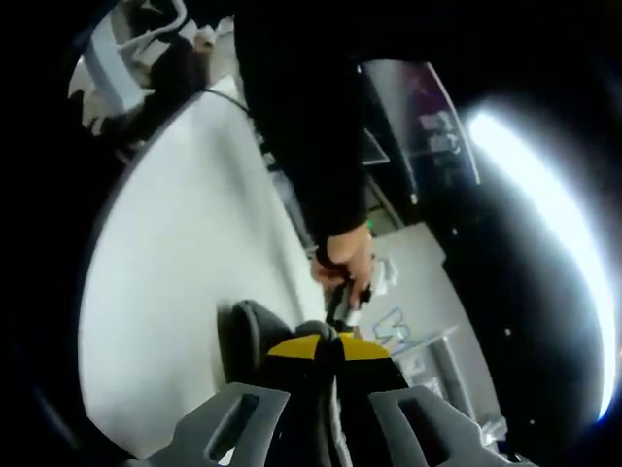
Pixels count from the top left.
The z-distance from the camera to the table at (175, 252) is 9.4 cm.
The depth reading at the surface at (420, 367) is 199.6 cm.
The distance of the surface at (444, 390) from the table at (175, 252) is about 340.3 cm.
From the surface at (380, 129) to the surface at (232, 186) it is 64.2 cm.
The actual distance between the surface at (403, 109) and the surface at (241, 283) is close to 79.1 cm.
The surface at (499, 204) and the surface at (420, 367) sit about 227.1 cm from each other.
